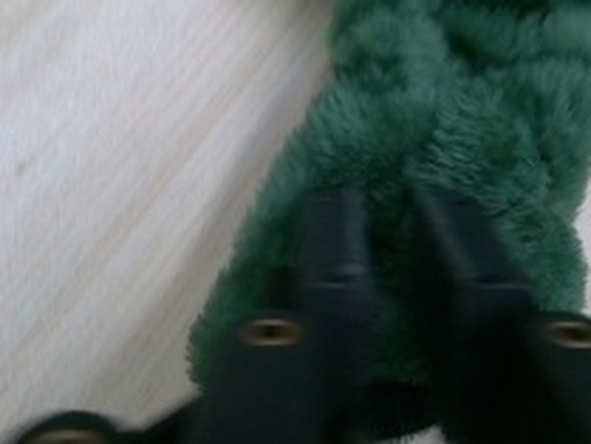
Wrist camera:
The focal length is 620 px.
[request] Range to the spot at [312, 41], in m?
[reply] 0.129m
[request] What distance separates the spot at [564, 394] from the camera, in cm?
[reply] 5.9cm
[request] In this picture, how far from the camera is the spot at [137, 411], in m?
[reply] 0.108m
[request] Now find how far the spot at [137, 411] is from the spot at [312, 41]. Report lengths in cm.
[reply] 8.0cm
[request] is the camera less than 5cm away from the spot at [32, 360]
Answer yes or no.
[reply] no
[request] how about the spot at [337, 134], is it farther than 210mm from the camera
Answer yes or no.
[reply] no
